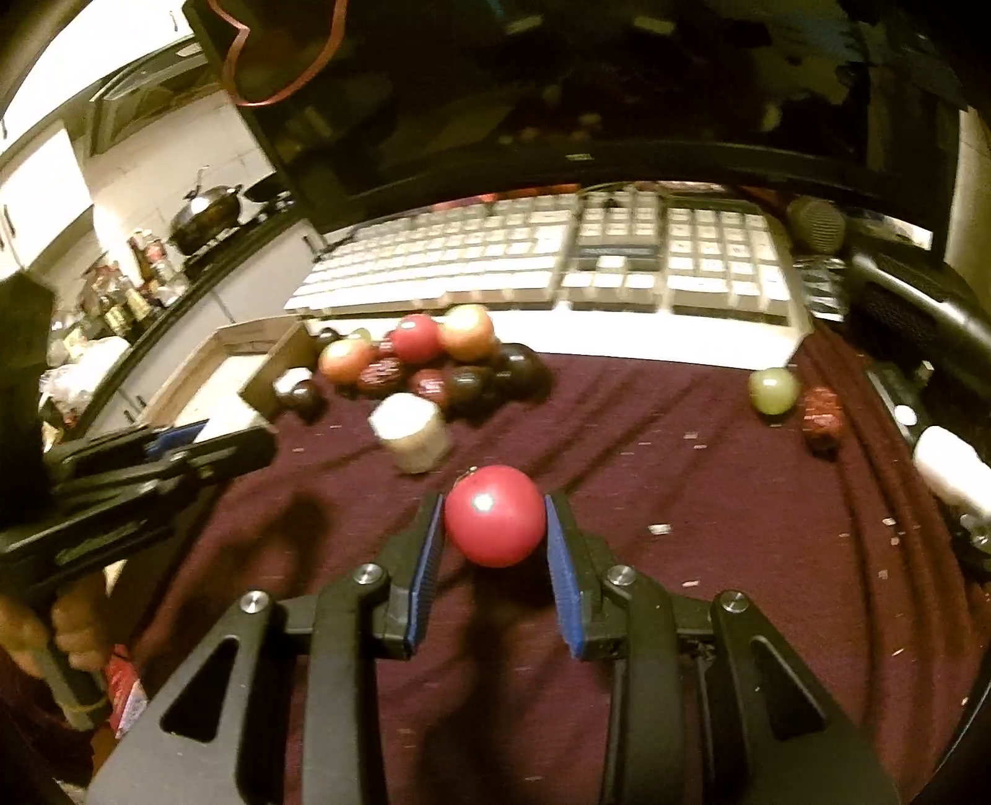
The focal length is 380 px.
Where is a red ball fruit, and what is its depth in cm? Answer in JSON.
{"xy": [496, 516], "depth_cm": 10.6}
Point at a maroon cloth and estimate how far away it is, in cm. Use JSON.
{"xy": [713, 496], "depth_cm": 12.6}
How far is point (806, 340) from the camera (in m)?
0.152
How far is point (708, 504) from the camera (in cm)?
12.4
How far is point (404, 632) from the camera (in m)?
0.067
